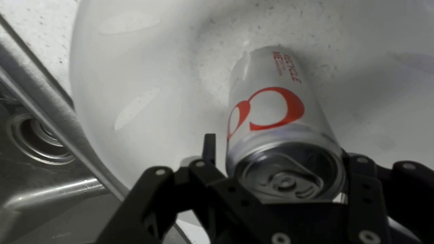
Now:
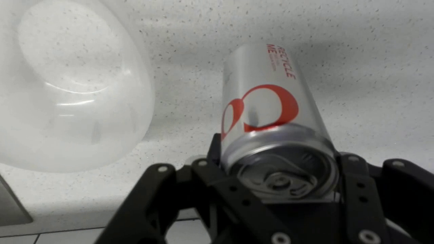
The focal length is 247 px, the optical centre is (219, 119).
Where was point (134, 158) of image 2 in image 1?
hidden
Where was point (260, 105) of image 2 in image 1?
moved
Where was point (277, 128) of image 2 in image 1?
moved
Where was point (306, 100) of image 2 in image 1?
moved
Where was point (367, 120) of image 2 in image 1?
out of view
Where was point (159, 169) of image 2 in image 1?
on the gripper
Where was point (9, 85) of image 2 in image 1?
[188, 123]
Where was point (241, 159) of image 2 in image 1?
moved
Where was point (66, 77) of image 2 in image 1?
hidden
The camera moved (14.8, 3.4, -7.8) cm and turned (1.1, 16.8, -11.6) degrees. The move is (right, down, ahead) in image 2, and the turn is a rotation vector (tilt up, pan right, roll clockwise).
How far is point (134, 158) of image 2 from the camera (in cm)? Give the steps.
Same point in image 1: hidden, so can't triangulate
Estimated depth ≈ 37.4 cm
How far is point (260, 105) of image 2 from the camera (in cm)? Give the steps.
Same point in image 1: it moved, so can't triangulate
Estimated depth ≈ 13.3 cm
